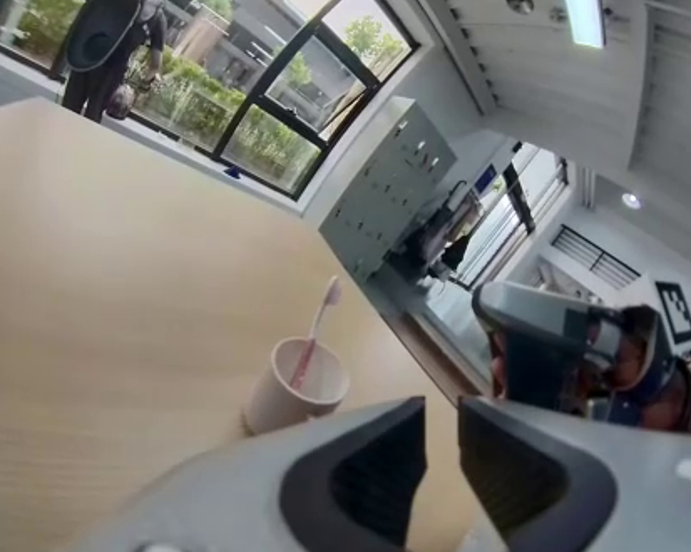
Please tell me the depth of the pink toothbrush at 307,358 as seen from the camera. Give it in feet.
around 0.8 feet

I need the actual distance from the pink toothbrush at 307,358 to point 583,153, not the on-screen one. Give it in feet.
around 9.4 feet

I want the depth gap: how far behind point 213,333 is point 583,153? Give it in feet.
around 4.0 feet

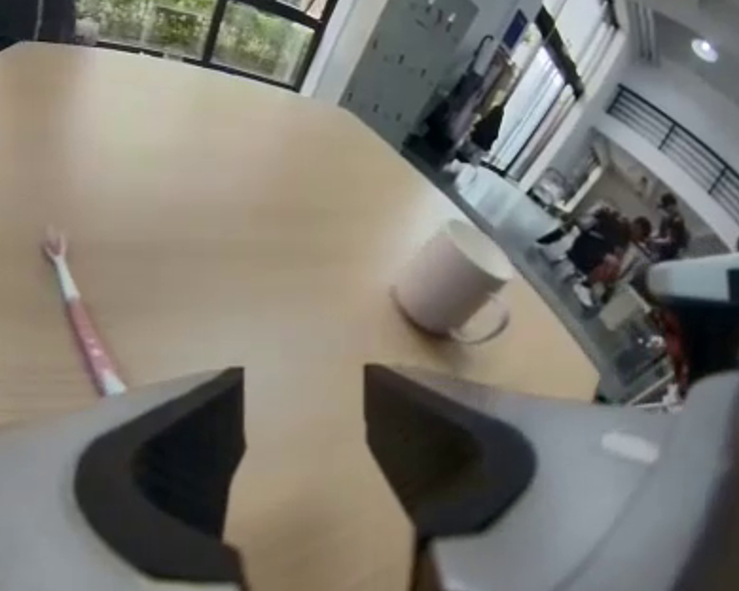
Please tell me the depth of the toothbrush at 78,317 as seen from the camera. Give it in feet.
around 0.4 feet

I need the actual distance from point 342,209 to the cup at 451,279, not the on-screen one. Give it in feet.
around 0.6 feet

I want the depth gap: how far behind point 199,42 is point 408,148? Give it in feet.
around 5.2 feet

